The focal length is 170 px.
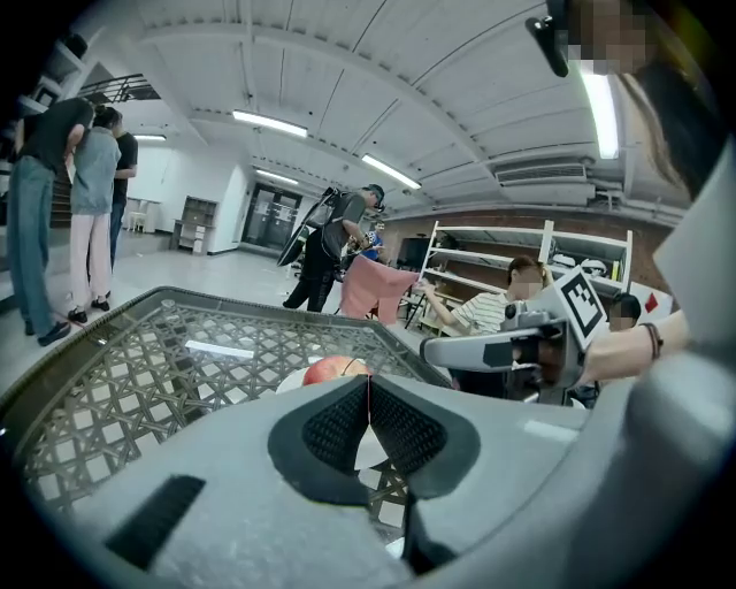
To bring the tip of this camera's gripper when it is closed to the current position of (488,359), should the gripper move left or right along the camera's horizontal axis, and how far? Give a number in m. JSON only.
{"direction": "right", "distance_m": 0.089}

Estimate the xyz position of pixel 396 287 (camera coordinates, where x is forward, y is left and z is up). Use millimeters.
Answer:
(1602, -260, 29)

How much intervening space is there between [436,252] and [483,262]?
0.943 metres

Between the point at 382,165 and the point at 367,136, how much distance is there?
59.7 cm

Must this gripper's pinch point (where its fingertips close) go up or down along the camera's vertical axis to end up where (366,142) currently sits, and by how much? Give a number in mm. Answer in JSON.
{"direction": "up", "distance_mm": 2783}

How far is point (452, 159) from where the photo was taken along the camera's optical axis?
7.809 ft

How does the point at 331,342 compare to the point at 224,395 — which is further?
the point at 331,342

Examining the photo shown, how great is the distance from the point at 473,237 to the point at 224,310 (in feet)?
11.993

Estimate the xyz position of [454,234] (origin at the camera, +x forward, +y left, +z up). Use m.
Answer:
(3.160, -1.721, 1.118)

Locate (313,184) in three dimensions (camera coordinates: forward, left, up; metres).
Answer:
(4.849, 1.731, 3.332)

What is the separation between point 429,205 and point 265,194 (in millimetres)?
5209

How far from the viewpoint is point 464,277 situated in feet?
10.769

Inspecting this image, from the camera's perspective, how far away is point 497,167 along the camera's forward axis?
6.656ft

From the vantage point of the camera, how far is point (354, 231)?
142.6 centimetres

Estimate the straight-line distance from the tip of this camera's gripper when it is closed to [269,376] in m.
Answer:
0.207

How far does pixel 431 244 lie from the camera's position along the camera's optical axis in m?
3.389

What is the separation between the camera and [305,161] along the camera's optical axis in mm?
3827

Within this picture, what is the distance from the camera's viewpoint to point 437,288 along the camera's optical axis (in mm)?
3178

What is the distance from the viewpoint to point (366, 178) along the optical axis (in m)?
4.173

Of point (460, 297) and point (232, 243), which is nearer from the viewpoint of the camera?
point (460, 297)

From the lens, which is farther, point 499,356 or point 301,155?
point 301,155

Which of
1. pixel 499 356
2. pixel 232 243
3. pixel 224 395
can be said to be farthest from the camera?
pixel 232 243

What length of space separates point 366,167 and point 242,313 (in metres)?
4.044

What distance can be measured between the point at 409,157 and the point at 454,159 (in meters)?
0.835

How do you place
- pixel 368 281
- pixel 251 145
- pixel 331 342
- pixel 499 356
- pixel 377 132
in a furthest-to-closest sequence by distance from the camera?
pixel 251 145 → pixel 377 132 → pixel 368 281 → pixel 331 342 → pixel 499 356

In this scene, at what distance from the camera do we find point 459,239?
11.276ft

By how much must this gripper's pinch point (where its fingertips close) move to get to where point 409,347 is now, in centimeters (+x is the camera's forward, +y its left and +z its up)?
(31.9, -10.0, -9.6)
